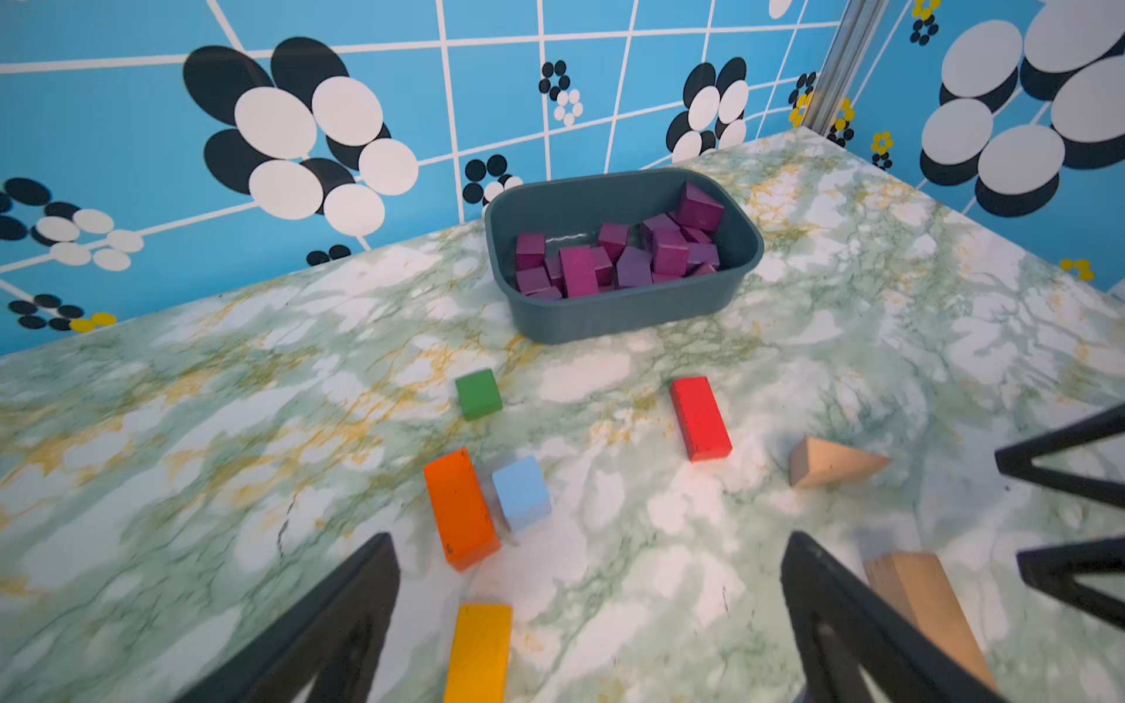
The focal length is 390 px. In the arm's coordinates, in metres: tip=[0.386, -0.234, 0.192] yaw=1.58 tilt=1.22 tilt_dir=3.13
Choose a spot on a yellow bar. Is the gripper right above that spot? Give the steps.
Yellow bar: pixel (482, 640)
Going straight down, the gripper lands at: (569, 649)
Offset right in the image ≈ -0.048 m
Offset up in the image ≈ 0.002 m
Image right, in the arm's axes = (cos(yaw), sin(yaw)) = (cos(1.58), sin(1.58)) = (-0.009, 1.000)
Image up, in the arm's axes = (-sin(yaw), cos(yaw)) = (-1.000, -0.009)
Move = offset right * image right + offset up * image up = -0.048 * (-0.009, 1.000) + 0.002 * (-1.000, -0.009) = (-0.002, -0.048) m
Target = tip + move = (0.386, -0.234) + (-0.002, -0.048) = (0.384, -0.282) m
Length of the move = sqrt((-0.002)^2 + (-0.048)^2) = 0.048 m
Lined up (within 0.02 m)? 0.048 >= 0.02, so no
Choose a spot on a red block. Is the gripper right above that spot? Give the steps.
Red block: pixel (693, 399)
Going straight down, the gripper lands at: (569, 649)
Offset right in the image ≈ 0.095 m
Offset up in the image ≈ 0.147 m
Image right, in the arm's axes = (cos(yaw), sin(yaw)) = (cos(1.58), sin(1.58)) = (-0.009, 1.000)
Image up, in the arm's axes = (-sin(yaw), cos(yaw)) = (-1.000, -0.009)
Move = offset right * image right + offset up * image up = 0.095 * (-0.009, 1.000) + 0.147 * (-1.000, -0.009) = (-0.148, 0.094) m
Target = tip + move = (0.386, -0.234) + (-0.148, 0.094) = (0.238, -0.140) m
Length of the move = sqrt((-0.148)^2 + 0.094^2) = 0.175 m
Lined up (within 0.02 m)? 0.175 >= 0.02, so no
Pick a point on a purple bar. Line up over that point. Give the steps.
Purple bar: pixel (580, 276)
Going straight down, the gripper lands at: (569, 649)
Offset right in the image ≈ 0.005 m
Offset up in the image ≈ 0.247 m
Image right, in the arm's axes = (cos(yaw), sin(yaw)) = (cos(1.58), sin(1.58)) = (-0.009, 1.000)
Image up, in the arm's axes = (-sin(yaw), cos(yaw)) = (-1.000, -0.009)
Move = offset right * image right + offset up * image up = 0.005 * (-0.009, 1.000) + 0.247 * (-1.000, -0.009) = (-0.247, 0.003) m
Target = tip + move = (0.386, -0.234) + (-0.247, 0.003) = (0.139, -0.231) m
Length of the move = sqrt((-0.247)^2 + 0.003^2) = 0.247 m
Lined up before moving (within 0.02 m)? 0.247 >= 0.02, so no
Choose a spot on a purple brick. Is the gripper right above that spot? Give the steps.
Purple brick: pixel (701, 213)
Going straight down, the gripper lands at: (569, 649)
Offset right in the image ≈ 0.130 m
Offset up in the image ≈ 0.334 m
Image right, in the arm's axes = (cos(yaw), sin(yaw)) = (cos(1.58), sin(1.58)) = (-0.009, 1.000)
Image up, in the arm's axes = (-sin(yaw), cos(yaw)) = (-1.000, -0.009)
Move = offset right * image right + offset up * image up = 0.130 * (-0.009, 1.000) + 0.334 * (-1.000, -0.009) = (-0.335, 0.127) m
Target = tip + move = (0.386, -0.234) + (-0.335, 0.127) = (0.051, -0.107) m
Length of the move = sqrt((-0.335)^2 + 0.127^2) = 0.358 m
Lined up (within 0.02 m)? 0.358 >= 0.02, so no
